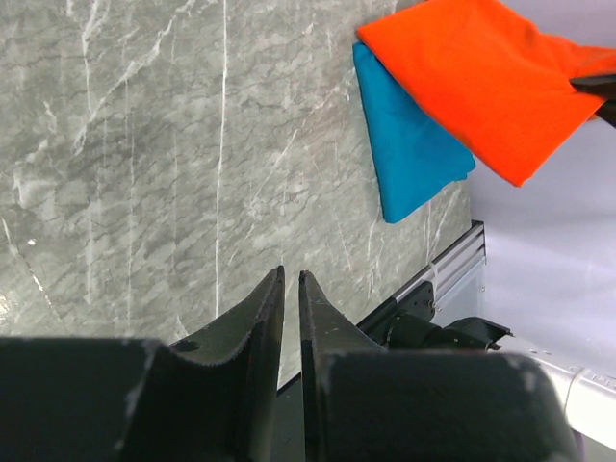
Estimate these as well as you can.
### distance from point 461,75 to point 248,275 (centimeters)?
About 30.4 centimeters.

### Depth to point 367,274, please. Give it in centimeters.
49.8 centimeters, roughly.

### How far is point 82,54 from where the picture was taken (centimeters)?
Roughly 25.4 centimeters from the viewpoint.

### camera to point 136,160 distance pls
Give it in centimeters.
Point 136,160 sits about 28.8 centimeters away.

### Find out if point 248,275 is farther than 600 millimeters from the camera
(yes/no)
no

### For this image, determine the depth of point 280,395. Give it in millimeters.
The depth is 429 millimeters.

